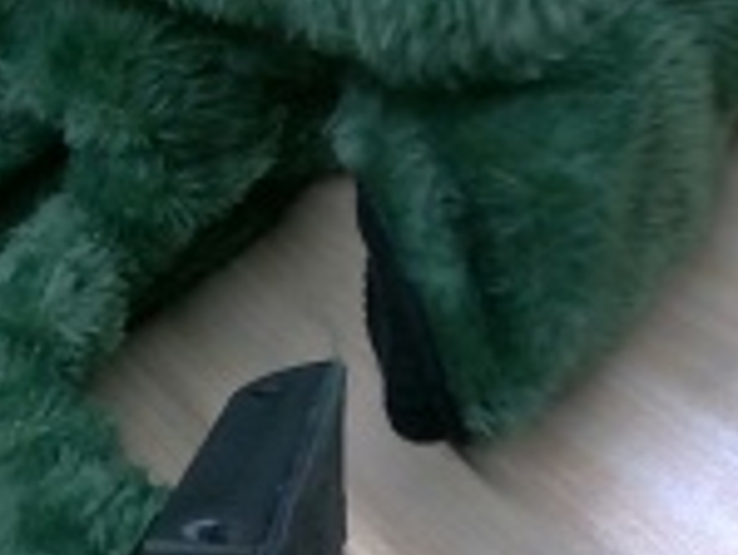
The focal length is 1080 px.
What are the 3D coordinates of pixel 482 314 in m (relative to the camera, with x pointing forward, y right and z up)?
(0.127, 0.014, -0.005)

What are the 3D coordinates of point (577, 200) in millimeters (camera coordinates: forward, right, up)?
(123, 24, 9)

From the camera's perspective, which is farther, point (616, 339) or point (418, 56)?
point (616, 339)

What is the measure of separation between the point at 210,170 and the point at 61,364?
0.03 meters

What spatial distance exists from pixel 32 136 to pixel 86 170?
1.3 cm

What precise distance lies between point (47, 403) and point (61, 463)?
13mm

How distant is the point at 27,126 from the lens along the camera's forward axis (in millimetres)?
151

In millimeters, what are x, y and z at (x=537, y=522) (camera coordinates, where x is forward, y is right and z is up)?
(135, 22, -31)

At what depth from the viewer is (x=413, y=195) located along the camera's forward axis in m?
0.12

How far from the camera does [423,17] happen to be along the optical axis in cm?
11.6

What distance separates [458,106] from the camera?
0.12 m

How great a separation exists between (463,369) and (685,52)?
0.04 metres

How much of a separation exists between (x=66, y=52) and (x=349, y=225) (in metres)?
0.05

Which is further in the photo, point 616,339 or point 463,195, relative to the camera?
point 616,339

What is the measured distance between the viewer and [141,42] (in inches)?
5.42

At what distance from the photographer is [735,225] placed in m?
0.15

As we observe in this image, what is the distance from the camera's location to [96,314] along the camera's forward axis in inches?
5.64

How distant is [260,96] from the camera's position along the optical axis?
0.471ft

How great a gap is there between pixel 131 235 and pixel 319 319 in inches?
1.17

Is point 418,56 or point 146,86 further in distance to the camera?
point 146,86

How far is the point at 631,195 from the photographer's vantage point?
0.13 metres
